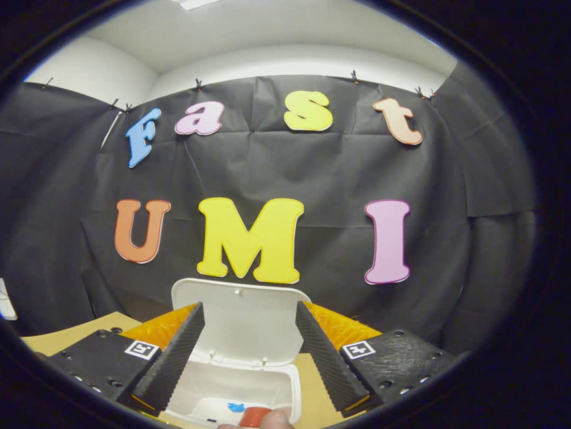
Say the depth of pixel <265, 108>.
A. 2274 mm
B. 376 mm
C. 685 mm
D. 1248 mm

C.

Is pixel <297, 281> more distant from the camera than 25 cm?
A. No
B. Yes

B.

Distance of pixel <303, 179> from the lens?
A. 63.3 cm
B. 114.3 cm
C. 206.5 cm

A.

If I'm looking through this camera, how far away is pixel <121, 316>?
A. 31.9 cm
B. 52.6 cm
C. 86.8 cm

B.

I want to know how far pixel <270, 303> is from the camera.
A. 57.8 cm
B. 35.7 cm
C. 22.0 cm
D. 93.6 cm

C.

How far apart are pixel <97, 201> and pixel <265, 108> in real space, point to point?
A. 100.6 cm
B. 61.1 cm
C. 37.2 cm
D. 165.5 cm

A.

